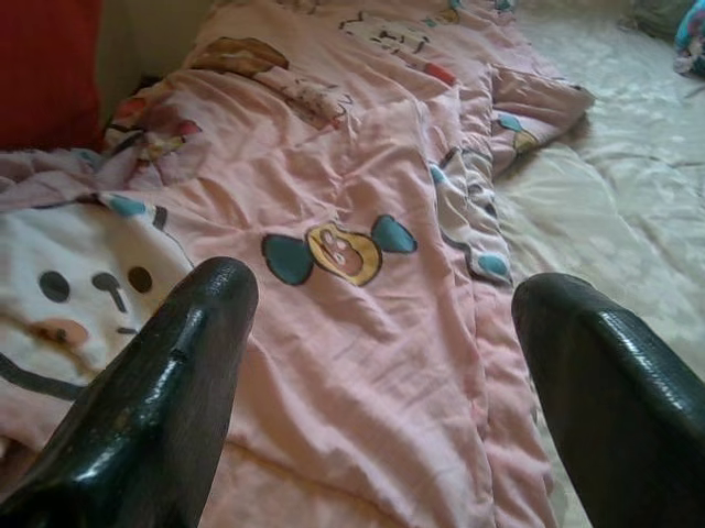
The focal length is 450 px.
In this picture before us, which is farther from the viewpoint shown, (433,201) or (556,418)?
(433,201)

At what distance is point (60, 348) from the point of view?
264mm

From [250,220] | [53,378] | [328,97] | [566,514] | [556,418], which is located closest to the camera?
[556,418]

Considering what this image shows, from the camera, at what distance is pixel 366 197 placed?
17.54 inches

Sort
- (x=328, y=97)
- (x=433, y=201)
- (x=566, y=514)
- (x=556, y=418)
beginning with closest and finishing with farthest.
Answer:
(x=556, y=418)
(x=566, y=514)
(x=433, y=201)
(x=328, y=97)

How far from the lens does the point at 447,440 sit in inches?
11.96

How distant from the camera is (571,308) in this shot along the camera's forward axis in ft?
0.261

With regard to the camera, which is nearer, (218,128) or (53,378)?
(53,378)

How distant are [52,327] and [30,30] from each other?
0.326 meters

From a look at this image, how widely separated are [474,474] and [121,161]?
0.524m

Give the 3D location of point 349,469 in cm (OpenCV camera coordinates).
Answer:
(-0.4, 13.1, 28.0)

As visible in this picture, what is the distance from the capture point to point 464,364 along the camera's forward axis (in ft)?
1.147

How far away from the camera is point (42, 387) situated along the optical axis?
0.249 meters

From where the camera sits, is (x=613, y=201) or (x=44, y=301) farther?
(x=613, y=201)

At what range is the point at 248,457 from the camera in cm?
28.2

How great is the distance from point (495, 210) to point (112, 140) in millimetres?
568

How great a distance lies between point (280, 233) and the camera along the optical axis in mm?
392

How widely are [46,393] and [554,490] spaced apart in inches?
12.82

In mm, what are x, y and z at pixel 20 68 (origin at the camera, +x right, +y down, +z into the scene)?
(-325, -189, 427)

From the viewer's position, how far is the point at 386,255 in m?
0.415

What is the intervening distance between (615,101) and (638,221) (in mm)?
369

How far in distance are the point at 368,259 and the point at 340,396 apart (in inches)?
5.44

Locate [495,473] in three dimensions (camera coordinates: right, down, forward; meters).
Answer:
(0.093, 0.140, 0.293)
